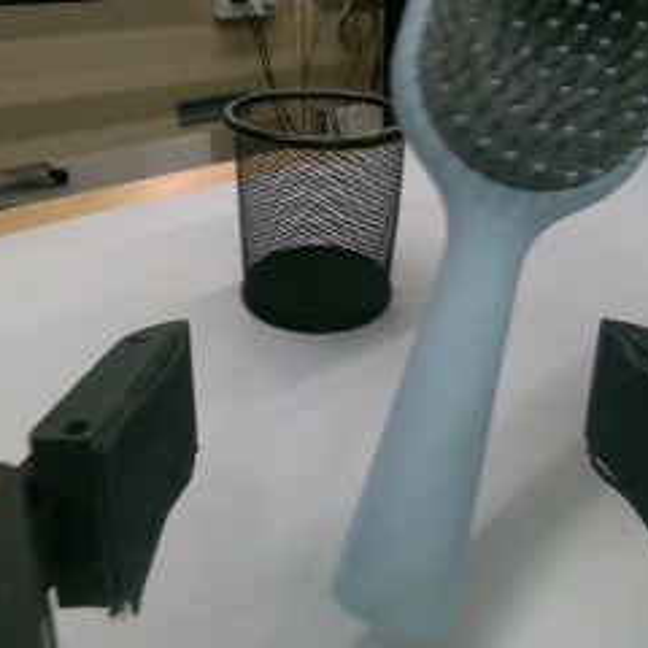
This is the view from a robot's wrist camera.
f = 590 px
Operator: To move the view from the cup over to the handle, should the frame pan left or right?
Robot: right
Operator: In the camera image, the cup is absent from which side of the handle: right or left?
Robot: right
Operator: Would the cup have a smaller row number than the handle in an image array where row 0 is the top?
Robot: yes
